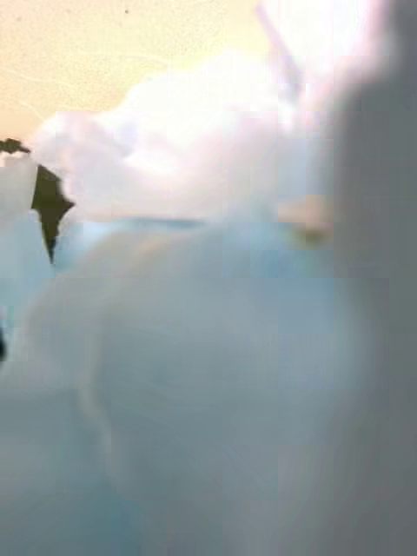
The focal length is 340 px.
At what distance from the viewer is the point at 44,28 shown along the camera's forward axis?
9.8 centimetres

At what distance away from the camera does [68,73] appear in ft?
0.329

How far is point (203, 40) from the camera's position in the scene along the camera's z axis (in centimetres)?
9.4

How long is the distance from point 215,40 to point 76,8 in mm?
41

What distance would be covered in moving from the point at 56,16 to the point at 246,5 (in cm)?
5.4

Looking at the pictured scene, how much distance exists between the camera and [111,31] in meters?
0.097

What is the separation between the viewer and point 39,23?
98 millimetres

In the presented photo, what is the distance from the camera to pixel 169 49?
3.77 inches

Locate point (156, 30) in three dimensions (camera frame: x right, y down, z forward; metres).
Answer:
(-0.013, -0.070, 0.095)

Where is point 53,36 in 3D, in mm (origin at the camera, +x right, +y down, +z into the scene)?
(-44, -71, 99)

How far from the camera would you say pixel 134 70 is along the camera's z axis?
3.86 inches

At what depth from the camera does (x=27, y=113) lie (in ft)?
0.338

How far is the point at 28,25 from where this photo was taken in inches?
3.88

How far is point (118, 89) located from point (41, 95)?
2.4 centimetres

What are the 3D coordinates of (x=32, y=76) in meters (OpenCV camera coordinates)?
(-0.052, -0.061, 0.101)
